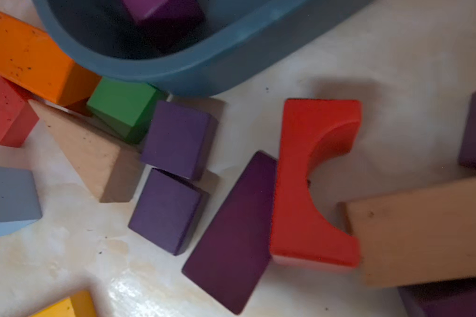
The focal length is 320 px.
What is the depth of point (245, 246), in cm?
13.5
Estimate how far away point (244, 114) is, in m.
0.16
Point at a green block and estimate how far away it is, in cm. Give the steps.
Location: (121, 102)
Opposite edges: (95, 89), (150, 120)
Apparent size = sqrt((150 - 95)^2 + (120 - 89)^2) = 63 px
Real size ≈ 3.3 cm
Distance = focal length * real size / apparent size = 320 * 3.3 / 63 = 16.8 cm
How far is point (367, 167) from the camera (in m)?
0.14
